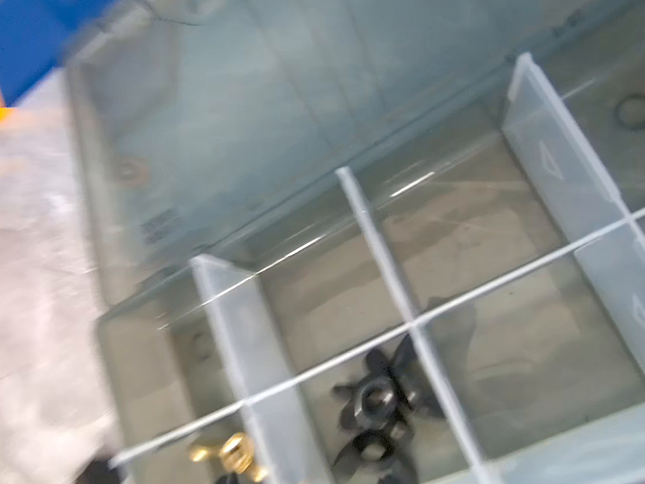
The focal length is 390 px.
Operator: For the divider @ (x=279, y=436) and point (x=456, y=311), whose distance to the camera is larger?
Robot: point (x=456, y=311)
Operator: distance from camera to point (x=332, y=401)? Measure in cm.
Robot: 19.9
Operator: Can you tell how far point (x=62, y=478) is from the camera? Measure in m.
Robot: 0.243
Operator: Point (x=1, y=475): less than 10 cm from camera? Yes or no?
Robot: no
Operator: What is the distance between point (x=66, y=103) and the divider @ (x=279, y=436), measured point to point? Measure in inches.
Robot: 11.2
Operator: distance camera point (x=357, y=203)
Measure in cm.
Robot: 15.5
